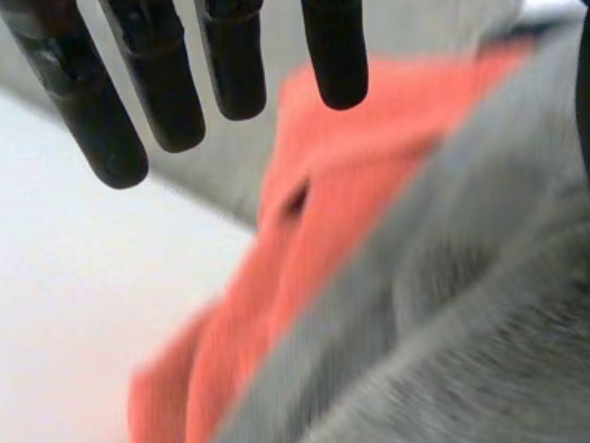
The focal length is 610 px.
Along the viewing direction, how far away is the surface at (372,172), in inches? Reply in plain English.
The estimated depth of the surface at (372,172) from the camera is 10.2 in.
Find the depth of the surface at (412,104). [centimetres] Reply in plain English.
The range from the camera to the surface at (412,104) is 26.3 cm.
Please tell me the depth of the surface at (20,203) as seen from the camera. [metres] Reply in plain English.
The surface at (20,203) has a depth from the camera of 0.563 m.
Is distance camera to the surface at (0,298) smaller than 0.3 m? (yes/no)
no
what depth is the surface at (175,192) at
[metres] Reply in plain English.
Measured from the camera, the surface at (175,192) is 0.642 m away.
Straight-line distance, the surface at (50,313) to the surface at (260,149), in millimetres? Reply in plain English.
Measured in 3D, the distance from the surface at (50,313) to the surface at (260,149) is 265 mm.
